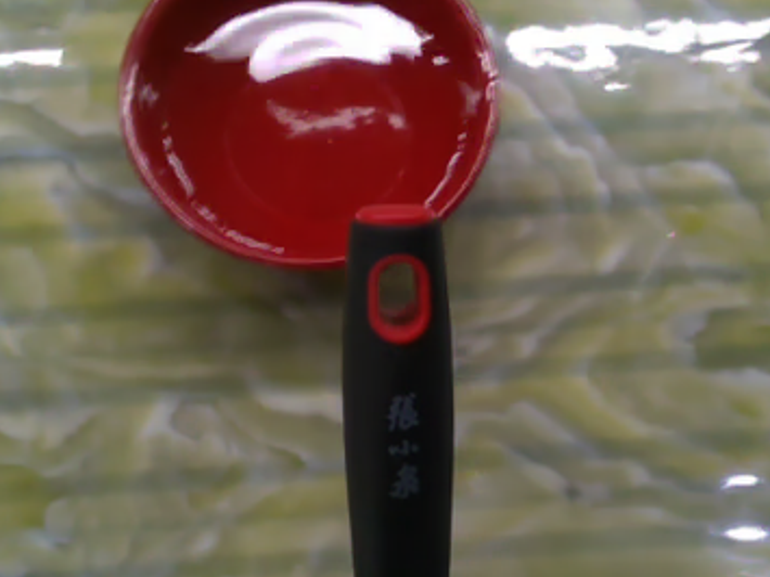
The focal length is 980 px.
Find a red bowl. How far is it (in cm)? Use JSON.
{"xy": [311, 83], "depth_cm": 46.9}
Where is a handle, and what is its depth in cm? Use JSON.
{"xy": [398, 343], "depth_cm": 14.1}
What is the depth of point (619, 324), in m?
0.458
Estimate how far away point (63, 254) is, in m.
0.455
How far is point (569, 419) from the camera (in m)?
0.446
